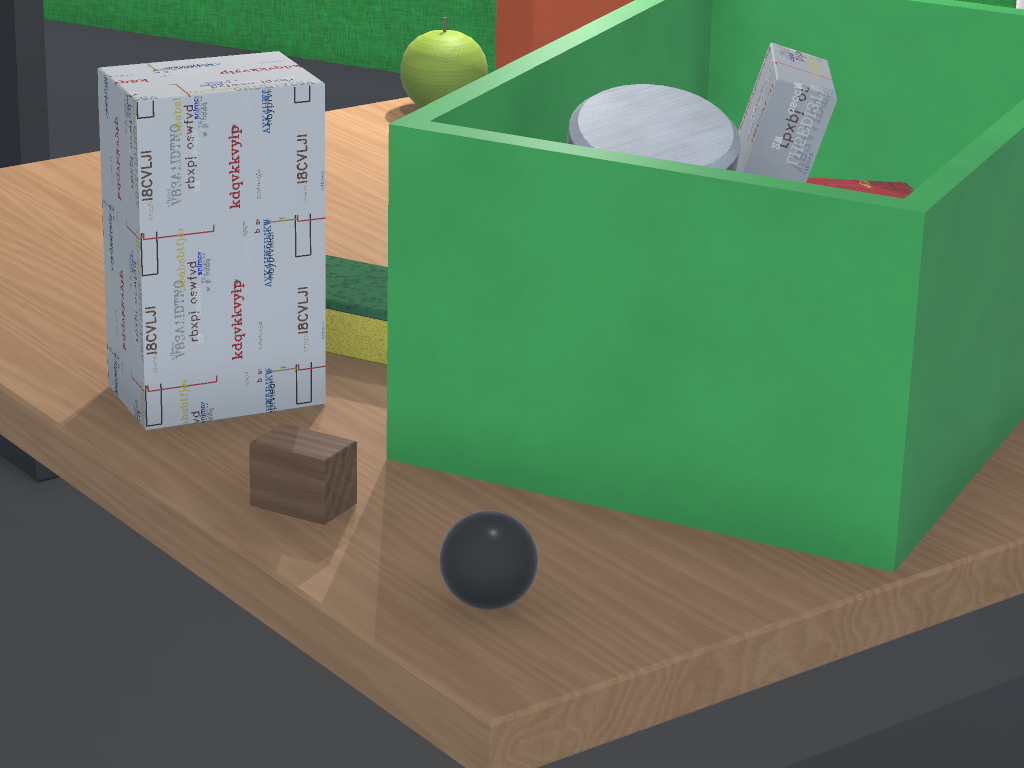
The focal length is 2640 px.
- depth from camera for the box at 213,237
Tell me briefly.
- 1.30 m or so.
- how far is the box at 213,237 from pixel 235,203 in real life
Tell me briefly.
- I'd say 0.02 m.
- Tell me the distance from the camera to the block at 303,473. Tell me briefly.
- About 1.22 m from the camera.
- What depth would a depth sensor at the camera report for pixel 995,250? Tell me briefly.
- Maybe 1.25 m.
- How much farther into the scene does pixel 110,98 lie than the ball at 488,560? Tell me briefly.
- 0.17 m.
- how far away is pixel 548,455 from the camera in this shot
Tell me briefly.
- 1.25 m or so.
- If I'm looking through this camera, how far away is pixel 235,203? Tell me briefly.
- Estimated at 1.30 m.
